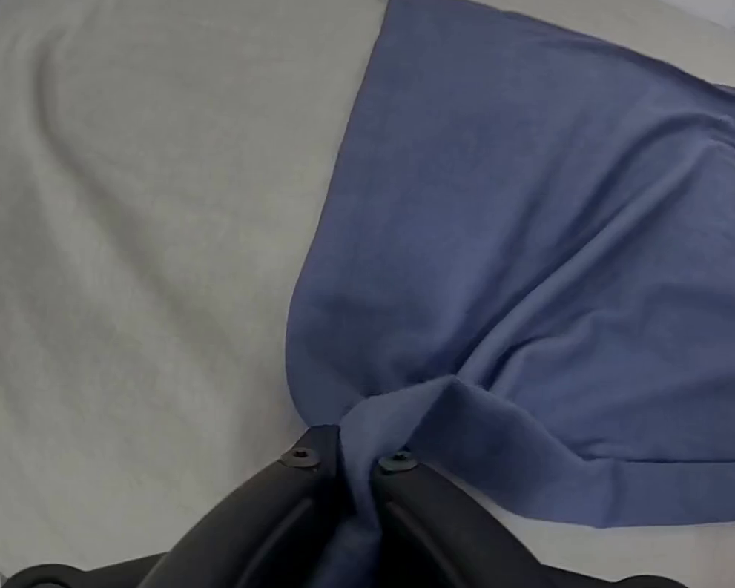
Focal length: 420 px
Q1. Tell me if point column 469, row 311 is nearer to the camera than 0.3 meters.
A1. Yes

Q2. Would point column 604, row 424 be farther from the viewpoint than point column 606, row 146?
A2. No

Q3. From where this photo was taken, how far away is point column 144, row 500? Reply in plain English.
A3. Seen from the camera, point column 144, row 500 lies at a depth of 0.125 meters.

